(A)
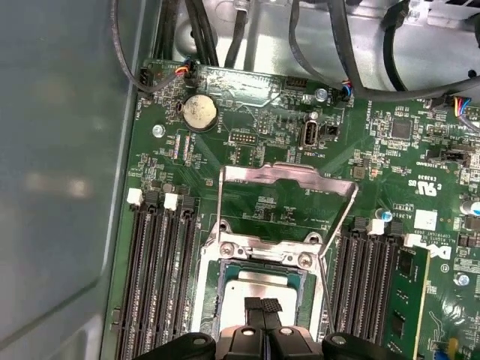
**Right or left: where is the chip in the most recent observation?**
right

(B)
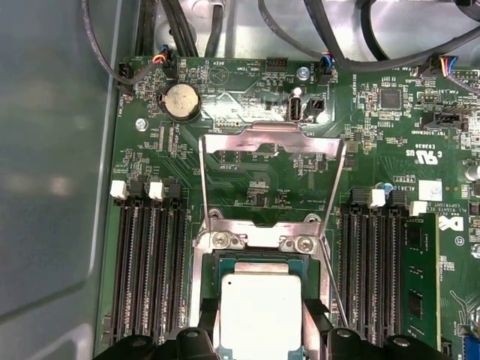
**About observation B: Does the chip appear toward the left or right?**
right

